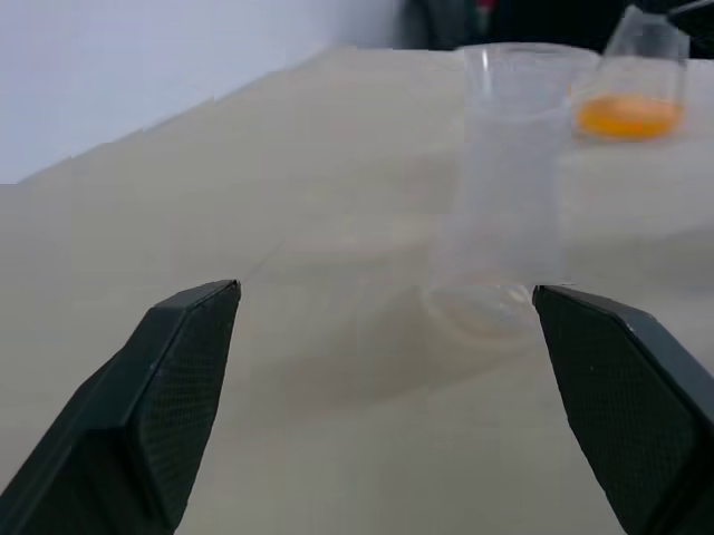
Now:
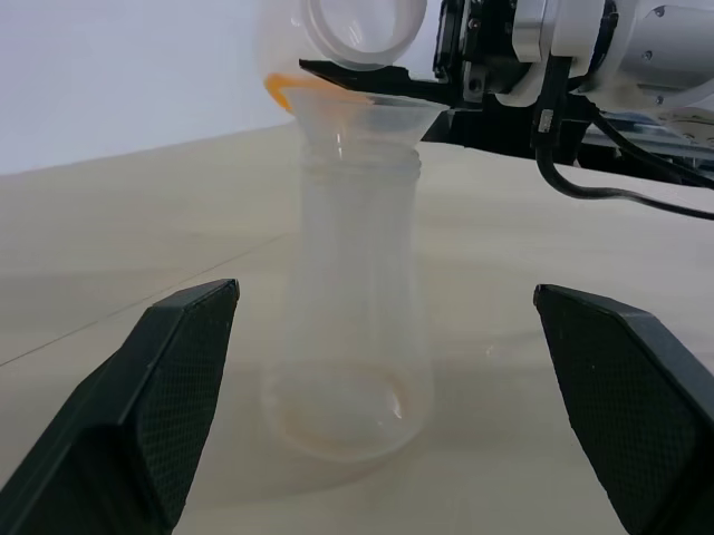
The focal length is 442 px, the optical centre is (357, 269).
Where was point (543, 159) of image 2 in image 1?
moved
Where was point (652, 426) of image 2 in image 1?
on the gripper
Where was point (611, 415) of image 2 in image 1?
on the gripper
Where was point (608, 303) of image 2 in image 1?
on the gripper
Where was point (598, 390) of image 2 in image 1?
on the gripper
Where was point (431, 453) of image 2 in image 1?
hidden
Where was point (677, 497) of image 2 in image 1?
on the gripper
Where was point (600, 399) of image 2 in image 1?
on the gripper
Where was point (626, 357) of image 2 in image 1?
on the gripper
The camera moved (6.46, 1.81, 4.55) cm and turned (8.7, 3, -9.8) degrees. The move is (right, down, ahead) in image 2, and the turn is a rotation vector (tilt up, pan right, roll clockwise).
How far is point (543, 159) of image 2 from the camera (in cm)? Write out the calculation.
In image 1: it moved, so can't triangulate
Depth by eye ≈ 20.1 cm
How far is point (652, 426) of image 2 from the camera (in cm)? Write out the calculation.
In image 1: it moves with the camera, so can't triangulate
Depth by eye ≈ 6.4 cm
